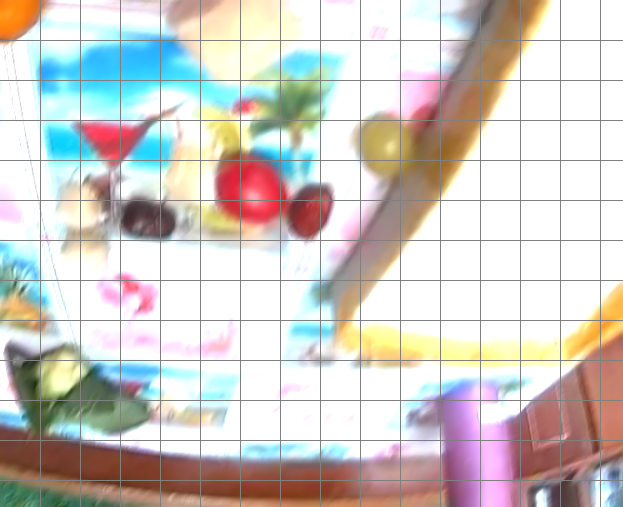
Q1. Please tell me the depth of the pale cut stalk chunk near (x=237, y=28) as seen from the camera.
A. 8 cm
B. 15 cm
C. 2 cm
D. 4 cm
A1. B

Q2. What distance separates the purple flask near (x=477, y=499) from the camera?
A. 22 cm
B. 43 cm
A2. B

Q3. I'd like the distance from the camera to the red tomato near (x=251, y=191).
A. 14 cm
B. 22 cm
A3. B

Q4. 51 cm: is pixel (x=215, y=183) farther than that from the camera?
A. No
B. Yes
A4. A

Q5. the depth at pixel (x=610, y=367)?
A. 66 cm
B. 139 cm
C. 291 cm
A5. B

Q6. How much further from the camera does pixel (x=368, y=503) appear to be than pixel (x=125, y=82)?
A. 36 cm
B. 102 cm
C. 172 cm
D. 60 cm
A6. B

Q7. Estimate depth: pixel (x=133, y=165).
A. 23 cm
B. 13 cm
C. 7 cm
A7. A

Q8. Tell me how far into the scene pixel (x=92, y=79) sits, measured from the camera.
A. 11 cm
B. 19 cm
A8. B

